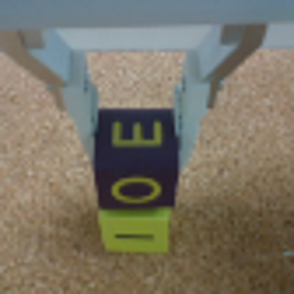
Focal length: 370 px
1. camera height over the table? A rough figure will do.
18 cm.
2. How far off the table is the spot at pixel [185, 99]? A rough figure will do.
9 cm.
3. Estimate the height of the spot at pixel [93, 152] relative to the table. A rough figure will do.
5 cm.
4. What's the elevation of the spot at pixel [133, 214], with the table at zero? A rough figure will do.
3 cm.
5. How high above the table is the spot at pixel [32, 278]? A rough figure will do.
0 cm.
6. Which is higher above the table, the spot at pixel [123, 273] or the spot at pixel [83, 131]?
The spot at pixel [83, 131].
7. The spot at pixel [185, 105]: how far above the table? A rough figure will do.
8 cm.
